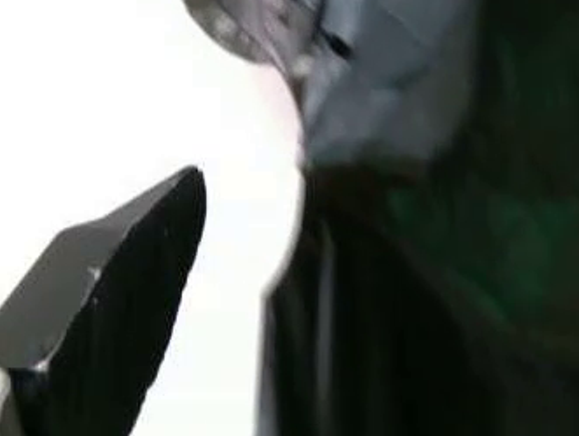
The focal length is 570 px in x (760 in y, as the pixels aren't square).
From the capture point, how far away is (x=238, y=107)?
23.4 centimetres

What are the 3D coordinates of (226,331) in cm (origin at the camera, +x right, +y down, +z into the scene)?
(-3.2, 4.5, 31.6)

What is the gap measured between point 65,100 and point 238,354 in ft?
0.427

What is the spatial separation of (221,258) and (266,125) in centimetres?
7.3

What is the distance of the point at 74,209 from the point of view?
0.318m

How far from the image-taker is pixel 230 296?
0.981 feet

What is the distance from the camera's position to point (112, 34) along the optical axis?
24.4 cm

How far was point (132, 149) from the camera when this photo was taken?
10.80 inches

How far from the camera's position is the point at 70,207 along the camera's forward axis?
31.9 cm

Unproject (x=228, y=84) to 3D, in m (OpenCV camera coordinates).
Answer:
(-0.023, -0.040, 0.230)

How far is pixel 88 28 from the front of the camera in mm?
248

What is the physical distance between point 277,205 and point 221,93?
4.4cm

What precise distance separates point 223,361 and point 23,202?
126 mm

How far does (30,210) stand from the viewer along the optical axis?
33.7 cm

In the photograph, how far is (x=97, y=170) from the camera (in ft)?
0.961

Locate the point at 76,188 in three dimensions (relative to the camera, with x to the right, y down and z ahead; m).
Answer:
(-0.106, -0.012, 0.308)
